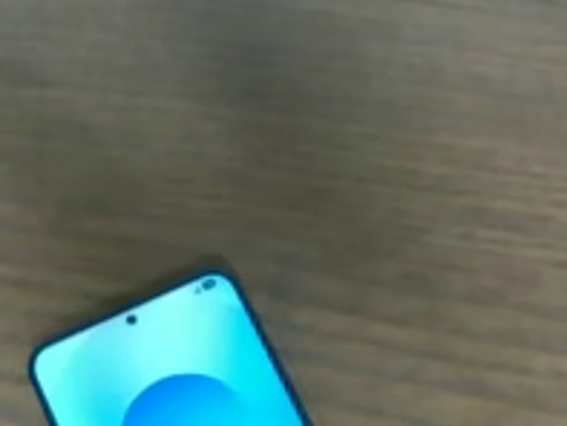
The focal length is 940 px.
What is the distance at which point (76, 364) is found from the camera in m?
0.30

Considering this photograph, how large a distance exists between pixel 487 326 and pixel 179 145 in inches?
5.00

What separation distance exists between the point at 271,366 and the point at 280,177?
0.07 meters

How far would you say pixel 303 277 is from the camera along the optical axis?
32.8 centimetres

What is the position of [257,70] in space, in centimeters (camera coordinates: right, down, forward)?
(-1.0, -5.2, 35.8)

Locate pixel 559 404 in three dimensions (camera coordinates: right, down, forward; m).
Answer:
(0.094, 0.066, 0.322)

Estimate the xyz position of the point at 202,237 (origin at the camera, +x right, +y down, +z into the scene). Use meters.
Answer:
(-0.029, 0.009, 0.329)

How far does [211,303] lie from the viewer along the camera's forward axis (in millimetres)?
309

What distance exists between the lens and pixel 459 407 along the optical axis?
31.7 centimetres

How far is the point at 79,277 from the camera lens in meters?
0.32

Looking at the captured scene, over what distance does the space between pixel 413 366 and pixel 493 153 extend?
0.291ft

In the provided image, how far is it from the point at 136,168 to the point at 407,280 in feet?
0.34

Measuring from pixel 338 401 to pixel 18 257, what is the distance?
0.12 meters

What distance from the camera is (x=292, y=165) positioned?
344 mm

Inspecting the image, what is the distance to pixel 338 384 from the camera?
315 millimetres

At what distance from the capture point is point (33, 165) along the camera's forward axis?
0.33 metres

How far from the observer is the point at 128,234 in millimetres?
326

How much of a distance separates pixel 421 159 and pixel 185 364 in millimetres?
118
